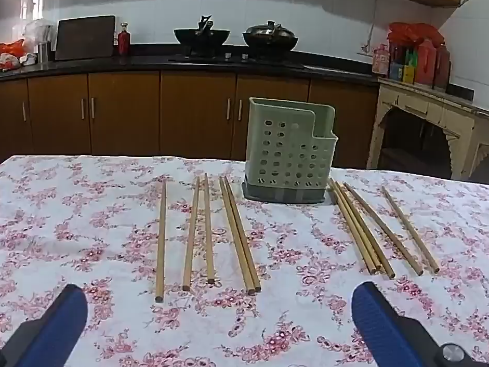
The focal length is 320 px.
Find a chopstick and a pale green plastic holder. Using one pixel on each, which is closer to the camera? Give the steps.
Chopstick: pixel (388, 196), depth ≈ 52.7 cm
Pale green plastic holder: pixel (290, 146), depth ≈ 43.8 cm
Comparison: 43.8 < 52.7
Answer: pale green plastic holder
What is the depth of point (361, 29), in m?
1.88
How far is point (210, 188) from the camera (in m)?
0.50
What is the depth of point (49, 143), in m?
1.58
